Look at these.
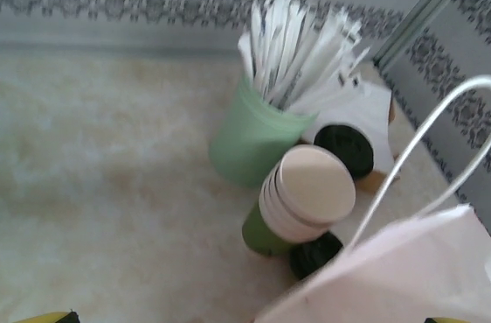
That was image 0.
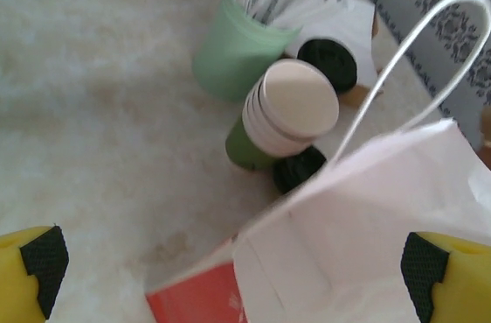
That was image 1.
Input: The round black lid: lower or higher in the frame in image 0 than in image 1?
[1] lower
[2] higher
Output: 1
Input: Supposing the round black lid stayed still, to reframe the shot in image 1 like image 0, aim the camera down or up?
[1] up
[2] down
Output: 1
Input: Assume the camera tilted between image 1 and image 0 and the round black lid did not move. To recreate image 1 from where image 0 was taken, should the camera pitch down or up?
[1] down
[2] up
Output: 1
